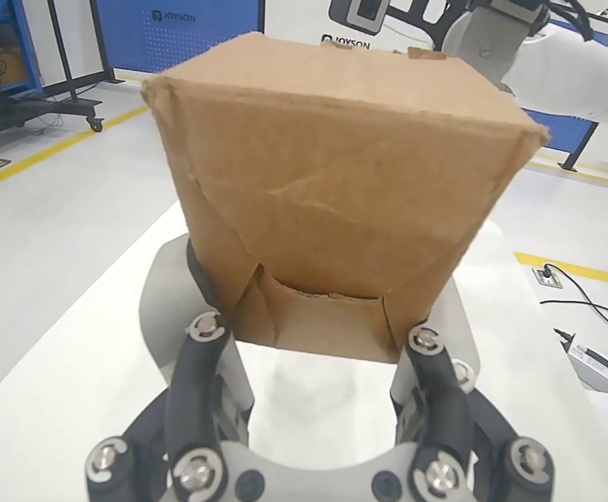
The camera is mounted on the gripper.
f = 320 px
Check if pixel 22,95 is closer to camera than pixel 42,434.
no
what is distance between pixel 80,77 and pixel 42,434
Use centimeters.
363.1 centimeters
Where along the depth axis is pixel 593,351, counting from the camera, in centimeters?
104.7 centimeters
